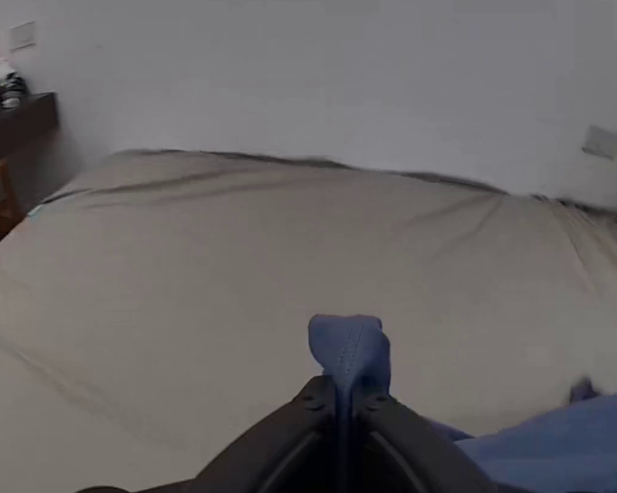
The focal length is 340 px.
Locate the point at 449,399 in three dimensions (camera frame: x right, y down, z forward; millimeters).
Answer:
(193, 218, 424)

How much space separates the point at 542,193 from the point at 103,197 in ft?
4.633

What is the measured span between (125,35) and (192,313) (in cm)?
94.9

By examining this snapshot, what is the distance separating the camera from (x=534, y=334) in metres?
0.514

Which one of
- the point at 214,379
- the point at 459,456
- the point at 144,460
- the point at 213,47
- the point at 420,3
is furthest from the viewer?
the point at 213,47

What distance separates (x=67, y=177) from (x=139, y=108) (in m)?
0.529

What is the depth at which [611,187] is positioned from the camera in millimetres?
948

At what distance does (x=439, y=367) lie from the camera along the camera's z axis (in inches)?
18.50

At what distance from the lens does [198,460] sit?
347mm

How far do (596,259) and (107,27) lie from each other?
1.649 metres

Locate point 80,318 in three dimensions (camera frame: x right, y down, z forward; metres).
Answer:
(-0.395, 0.126, 0.504)

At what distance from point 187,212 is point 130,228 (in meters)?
0.143

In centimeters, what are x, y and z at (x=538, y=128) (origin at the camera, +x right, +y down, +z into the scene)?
(73.6, -38.1, 89.1)

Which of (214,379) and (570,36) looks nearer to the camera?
(214,379)

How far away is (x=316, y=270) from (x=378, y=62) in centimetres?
63.4

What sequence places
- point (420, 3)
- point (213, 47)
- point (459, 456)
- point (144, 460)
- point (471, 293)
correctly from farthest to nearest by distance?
point (213, 47) → point (420, 3) → point (471, 293) → point (144, 460) → point (459, 456)

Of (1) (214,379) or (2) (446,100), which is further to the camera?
(2) (446,100)

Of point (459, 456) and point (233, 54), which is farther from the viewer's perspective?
point (233, 54)

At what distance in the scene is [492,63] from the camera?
804 millimetres

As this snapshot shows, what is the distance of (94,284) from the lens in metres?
0.574

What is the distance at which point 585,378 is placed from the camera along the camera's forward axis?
42.4cm

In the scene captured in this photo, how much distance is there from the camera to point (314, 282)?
619 mm

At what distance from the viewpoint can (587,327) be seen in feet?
1.695
